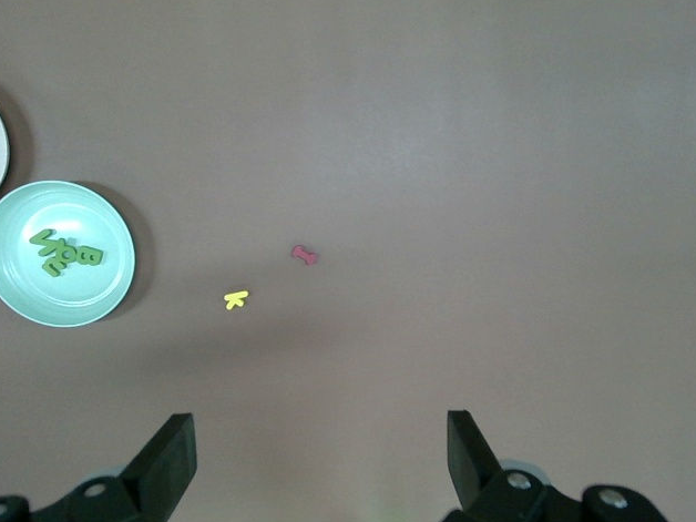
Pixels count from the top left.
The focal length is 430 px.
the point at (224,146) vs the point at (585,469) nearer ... point at (224,146)
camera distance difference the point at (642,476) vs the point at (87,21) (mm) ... 144
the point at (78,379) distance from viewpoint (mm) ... 626
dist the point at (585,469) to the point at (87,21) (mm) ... 981
